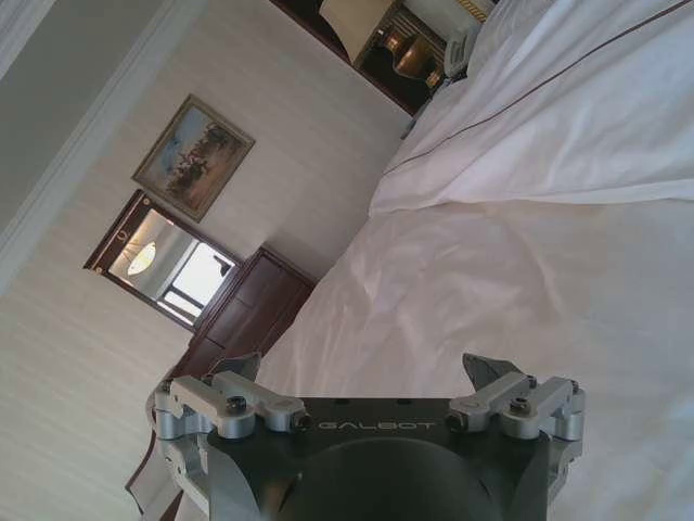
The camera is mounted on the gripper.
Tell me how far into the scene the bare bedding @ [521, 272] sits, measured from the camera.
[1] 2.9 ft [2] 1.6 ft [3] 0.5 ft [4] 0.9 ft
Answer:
[2]
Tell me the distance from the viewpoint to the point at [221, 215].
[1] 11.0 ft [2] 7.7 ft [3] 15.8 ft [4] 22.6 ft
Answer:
[1]
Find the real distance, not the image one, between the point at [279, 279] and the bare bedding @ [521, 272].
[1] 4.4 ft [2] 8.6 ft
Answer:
[2]
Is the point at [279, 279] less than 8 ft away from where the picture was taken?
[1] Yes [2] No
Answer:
[2]
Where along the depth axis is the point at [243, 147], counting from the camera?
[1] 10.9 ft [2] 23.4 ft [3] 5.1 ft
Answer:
[1]
